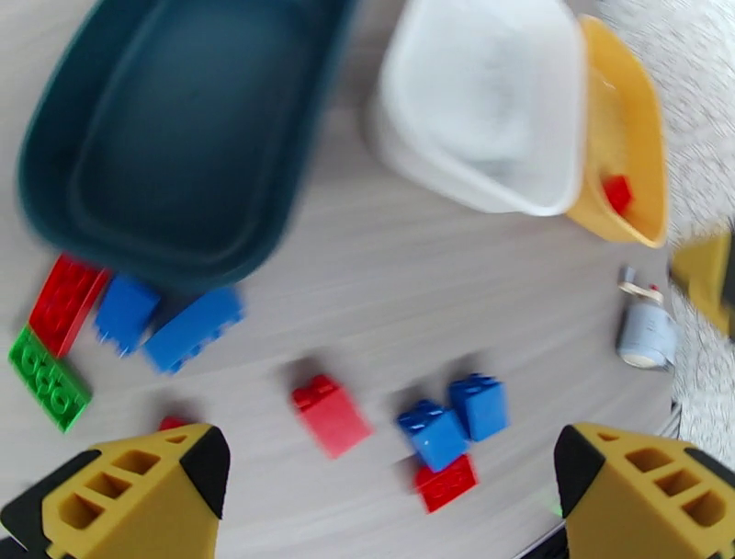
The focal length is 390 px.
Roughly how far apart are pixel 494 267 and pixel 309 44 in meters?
0.225

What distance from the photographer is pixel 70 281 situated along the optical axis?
0.567 ft

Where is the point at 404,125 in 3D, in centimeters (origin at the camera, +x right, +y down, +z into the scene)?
(1.4, -8.0, 20.0)

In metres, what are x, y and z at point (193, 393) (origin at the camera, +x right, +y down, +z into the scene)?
(-0.115, 0.074, 0.209)

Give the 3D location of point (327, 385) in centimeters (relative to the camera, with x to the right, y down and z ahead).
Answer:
(-3.0, 6.7, 22.1)

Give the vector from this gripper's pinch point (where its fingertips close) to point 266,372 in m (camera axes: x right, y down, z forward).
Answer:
(-0.072, 0.014, 0.139)

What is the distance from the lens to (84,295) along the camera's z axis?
177mm

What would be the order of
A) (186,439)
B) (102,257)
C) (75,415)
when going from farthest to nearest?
(75,415) → (102,257) → (186,439)

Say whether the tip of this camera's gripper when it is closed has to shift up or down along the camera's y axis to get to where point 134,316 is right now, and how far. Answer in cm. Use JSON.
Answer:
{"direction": "up", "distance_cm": 2.3}

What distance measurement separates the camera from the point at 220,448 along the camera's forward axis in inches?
3.53

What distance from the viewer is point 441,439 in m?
0.241

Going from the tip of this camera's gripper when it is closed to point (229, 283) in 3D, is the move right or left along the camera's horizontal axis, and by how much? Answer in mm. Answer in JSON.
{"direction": "left", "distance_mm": 69}

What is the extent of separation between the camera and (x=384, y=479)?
25.7 cm

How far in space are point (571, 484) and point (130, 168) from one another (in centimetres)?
26.6

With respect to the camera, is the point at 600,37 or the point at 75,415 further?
the point at 600,37

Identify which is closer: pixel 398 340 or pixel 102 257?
pixel 102 257

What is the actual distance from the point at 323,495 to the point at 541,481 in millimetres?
231

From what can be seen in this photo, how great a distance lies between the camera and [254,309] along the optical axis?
0.228m

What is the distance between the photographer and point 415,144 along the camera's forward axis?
0.667 feet

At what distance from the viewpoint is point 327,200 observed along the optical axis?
0.250 meters

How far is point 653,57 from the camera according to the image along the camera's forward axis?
1.328 ft

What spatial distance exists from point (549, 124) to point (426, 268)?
16.8cm

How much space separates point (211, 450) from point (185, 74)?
0.778 ft

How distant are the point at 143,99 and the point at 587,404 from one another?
48.8 cm

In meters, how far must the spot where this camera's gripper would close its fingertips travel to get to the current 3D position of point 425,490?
0.198

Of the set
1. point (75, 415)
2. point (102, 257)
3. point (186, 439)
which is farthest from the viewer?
point (75, 415)

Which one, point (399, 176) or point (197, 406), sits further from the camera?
point (399, 176)
